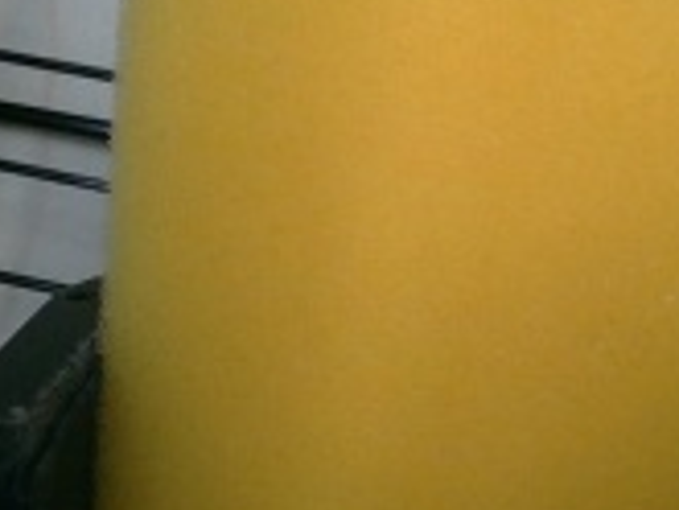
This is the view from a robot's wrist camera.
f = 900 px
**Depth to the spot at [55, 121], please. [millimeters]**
181 mm.

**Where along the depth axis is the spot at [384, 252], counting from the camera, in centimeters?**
7.4 cm.

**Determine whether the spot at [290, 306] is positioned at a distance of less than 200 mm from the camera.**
Yes.

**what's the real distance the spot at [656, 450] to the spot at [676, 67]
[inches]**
1.3 in.

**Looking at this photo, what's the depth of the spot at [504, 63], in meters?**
0.075 m.

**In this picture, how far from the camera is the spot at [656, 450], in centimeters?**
7.2 cm.

